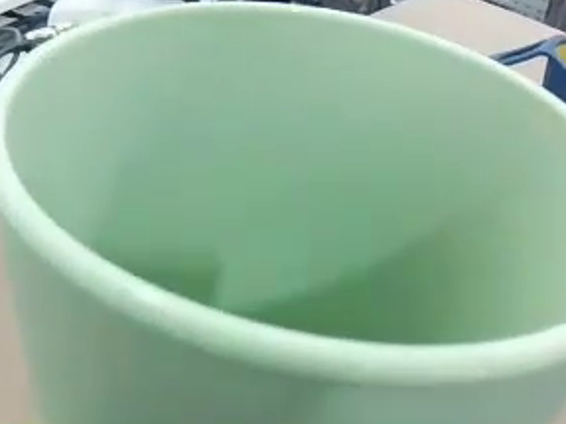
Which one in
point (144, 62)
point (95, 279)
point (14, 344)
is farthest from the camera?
point (14, 344)

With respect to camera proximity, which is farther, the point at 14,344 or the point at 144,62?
the point at 14,344

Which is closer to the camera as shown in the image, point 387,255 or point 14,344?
point 387,255

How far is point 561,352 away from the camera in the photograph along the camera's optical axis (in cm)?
6.2

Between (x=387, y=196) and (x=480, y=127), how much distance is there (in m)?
0.022

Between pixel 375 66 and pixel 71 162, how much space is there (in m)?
0.052

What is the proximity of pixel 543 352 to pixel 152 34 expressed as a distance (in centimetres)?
7.7

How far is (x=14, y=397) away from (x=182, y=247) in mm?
143

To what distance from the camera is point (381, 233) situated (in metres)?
0.128

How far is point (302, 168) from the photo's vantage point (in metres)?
0.127

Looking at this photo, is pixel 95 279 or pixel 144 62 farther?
pixel 144 62

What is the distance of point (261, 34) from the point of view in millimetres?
117

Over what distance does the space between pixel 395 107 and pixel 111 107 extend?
0.047m

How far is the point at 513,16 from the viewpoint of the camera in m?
0.732

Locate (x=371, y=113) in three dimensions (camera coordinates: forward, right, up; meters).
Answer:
(0.121, 0.015, 0.017)

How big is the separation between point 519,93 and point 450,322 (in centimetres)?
4.1

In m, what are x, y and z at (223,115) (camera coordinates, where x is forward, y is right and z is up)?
(0.121, -0.010, 0.017)

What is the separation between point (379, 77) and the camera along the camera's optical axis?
11.8 cm

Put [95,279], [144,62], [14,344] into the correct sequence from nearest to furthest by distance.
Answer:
[95,279]
[144,62]
[14,344]

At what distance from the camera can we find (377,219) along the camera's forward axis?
12.7 cm

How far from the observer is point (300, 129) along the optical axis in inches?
4.88

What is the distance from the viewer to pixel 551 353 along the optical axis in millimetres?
62

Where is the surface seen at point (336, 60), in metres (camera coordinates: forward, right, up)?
(0.119, 0.009, 0.026)
